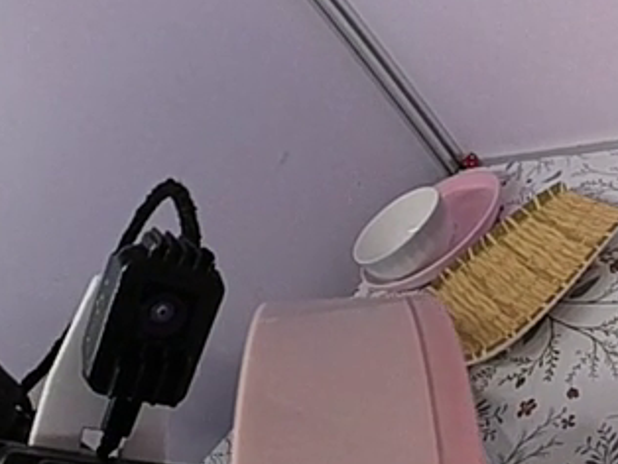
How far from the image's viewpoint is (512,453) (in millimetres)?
447

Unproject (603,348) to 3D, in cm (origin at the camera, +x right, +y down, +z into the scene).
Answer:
(21.9, 8.8, 46.4)

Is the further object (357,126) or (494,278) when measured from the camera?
(357,126)

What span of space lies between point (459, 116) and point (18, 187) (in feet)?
1.93

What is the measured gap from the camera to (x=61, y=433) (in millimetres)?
211

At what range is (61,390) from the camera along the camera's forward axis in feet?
0.69

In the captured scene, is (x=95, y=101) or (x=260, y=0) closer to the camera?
(x=95, y=101)

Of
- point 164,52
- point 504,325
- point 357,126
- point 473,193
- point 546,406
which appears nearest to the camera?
point 546,406

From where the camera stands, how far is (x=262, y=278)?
873 mm

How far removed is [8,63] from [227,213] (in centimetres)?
33.4

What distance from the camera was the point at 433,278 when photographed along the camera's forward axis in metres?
0.69

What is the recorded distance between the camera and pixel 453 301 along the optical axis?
0.63 meters

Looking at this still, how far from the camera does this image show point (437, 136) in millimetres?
968

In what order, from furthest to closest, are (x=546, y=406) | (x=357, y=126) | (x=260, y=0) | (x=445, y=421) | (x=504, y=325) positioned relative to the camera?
(x=357, y=126) → (x=260, y=0) → (x=504, y=325) → (x=546, y=406) → (x=445, y=421)

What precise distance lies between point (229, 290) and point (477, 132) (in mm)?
402

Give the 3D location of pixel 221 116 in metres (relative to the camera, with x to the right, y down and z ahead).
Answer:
(-0.113, -0.148, 0.852)

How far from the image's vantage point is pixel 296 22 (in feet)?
2.94

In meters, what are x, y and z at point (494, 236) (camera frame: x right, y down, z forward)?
(0.183, 0.005, 0.645)

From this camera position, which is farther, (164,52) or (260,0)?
(260,0)

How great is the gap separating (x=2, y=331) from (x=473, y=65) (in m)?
0.66

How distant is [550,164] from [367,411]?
73.7 centimetres

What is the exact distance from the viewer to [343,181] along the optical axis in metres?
0.93

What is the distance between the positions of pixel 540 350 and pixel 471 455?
1.585 feet
